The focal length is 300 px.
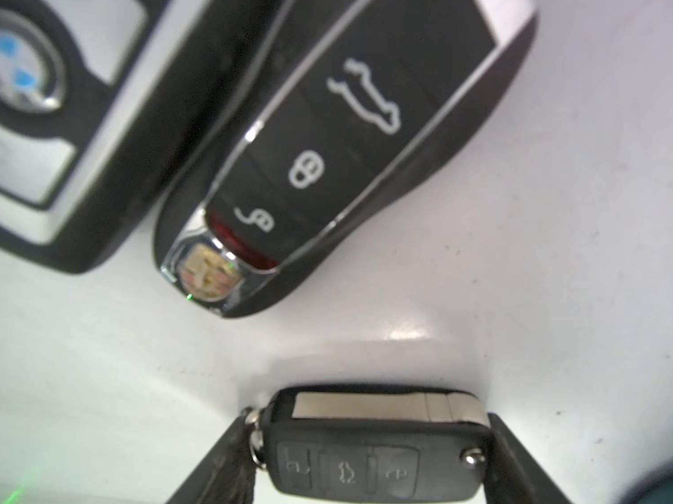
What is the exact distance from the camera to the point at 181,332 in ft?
0.265

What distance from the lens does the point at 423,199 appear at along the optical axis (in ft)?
0.203

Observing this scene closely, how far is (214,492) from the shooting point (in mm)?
65

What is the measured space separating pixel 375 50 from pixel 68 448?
0.136m

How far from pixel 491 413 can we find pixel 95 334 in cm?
10.8

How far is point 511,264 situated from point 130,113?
76 mm

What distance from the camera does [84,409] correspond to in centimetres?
9.4

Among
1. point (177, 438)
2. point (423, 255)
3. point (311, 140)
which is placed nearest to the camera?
point (311, 140)

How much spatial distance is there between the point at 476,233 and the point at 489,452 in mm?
54

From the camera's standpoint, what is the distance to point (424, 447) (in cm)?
7.5

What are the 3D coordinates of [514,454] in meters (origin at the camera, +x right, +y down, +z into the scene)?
(0.042, 0.045, 0.067)

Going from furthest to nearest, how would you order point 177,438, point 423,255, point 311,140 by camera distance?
point 177,438 > point 423,255 > point 311,140

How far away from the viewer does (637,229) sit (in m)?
0.062

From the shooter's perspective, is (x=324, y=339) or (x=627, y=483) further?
(x=627, y=483)

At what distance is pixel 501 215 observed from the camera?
63mm

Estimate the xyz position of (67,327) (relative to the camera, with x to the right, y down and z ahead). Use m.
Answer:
(-0.066, 0.017, 0.080)

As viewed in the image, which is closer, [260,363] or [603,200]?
[603,200]

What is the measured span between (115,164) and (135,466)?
0.341 feet

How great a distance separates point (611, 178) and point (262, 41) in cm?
7.0

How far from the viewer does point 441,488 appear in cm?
7.9

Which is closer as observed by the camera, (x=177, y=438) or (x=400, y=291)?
(x=400, y=291)

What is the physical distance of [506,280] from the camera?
0.230 feet

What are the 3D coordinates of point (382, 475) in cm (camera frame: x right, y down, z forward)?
(1.3, 5.6, 7.9)
